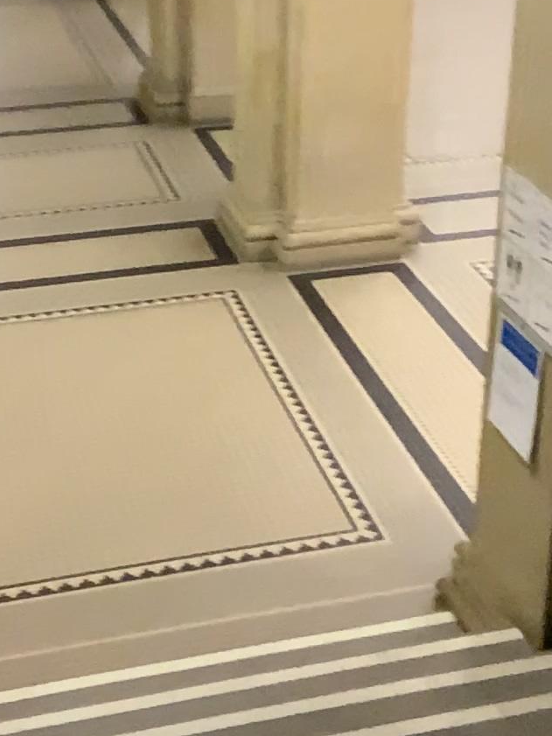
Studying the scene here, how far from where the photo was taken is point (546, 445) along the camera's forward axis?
424 centimetres

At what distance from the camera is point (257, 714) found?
4.07 m

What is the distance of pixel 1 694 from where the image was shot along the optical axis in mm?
4577

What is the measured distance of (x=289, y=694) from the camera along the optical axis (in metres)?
4.23

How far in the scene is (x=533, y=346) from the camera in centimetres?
416
